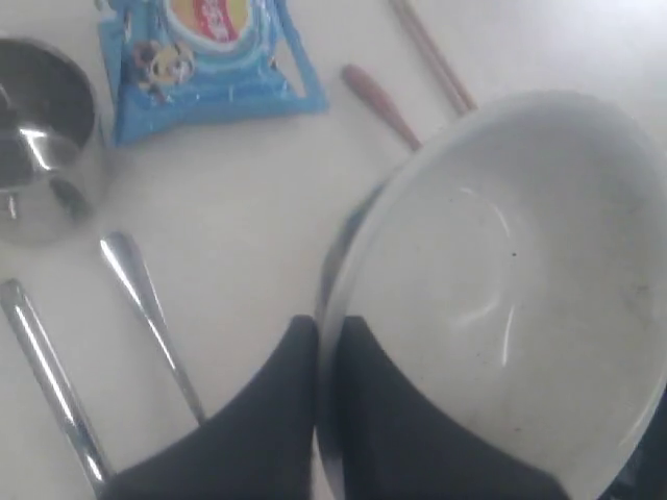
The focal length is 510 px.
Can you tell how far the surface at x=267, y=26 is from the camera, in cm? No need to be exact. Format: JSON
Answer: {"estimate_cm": 28}
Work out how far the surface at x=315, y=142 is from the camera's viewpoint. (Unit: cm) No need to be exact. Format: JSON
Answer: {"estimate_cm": 33}
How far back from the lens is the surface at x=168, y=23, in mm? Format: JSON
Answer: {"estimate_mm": 257}
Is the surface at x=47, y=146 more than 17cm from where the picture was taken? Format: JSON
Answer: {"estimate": true}
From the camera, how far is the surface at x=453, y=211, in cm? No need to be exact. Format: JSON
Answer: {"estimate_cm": 16}
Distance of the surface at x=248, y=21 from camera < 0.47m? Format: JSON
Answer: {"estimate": true}
